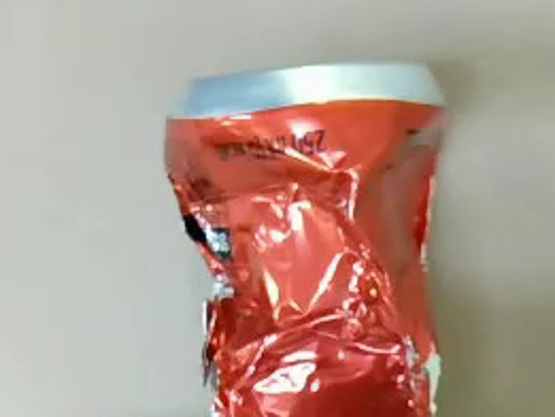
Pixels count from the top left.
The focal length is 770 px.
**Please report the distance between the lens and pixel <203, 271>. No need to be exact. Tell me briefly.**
Pixel <203, 271> sits about 0.18 meters away.

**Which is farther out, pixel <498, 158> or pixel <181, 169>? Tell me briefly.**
Pixel <498, 158>, it's more distant.

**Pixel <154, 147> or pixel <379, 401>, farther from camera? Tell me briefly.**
Pixel <154, 147> is farther.

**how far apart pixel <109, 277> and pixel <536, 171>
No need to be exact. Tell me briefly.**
Around 0.10 meters.

